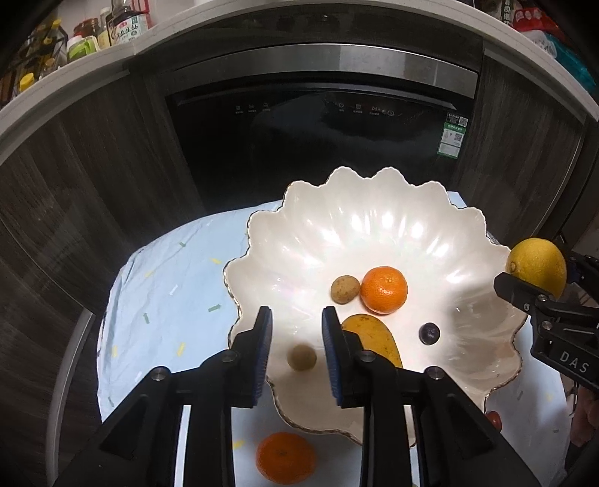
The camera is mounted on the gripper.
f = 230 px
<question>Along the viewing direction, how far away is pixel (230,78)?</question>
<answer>About 30.6 cm.</answer>
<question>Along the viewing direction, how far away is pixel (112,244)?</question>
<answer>About 35.4 cm.</answer>
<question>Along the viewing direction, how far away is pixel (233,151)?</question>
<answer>About 43.8 cm.</answer>
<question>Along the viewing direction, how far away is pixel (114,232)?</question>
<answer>About 35.4 cm.</answer>
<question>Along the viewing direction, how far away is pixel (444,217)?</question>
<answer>About 23.3 cm.</answer>
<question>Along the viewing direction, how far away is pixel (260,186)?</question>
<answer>About 50.4 cm.</answer>
